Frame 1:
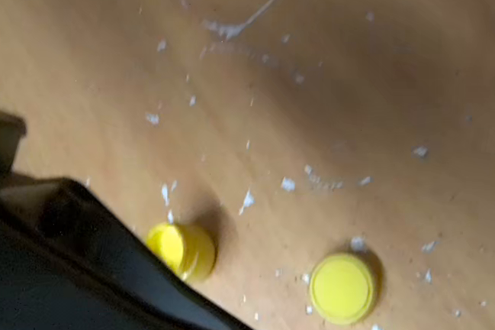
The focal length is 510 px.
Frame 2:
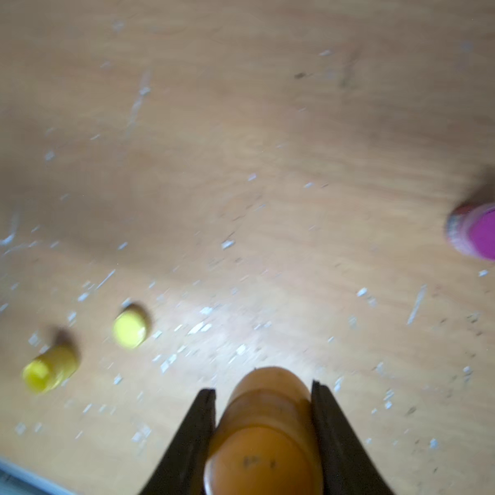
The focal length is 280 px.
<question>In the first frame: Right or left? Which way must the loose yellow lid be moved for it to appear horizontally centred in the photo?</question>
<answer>left</answer>
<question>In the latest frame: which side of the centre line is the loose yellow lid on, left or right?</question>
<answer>left</answer>
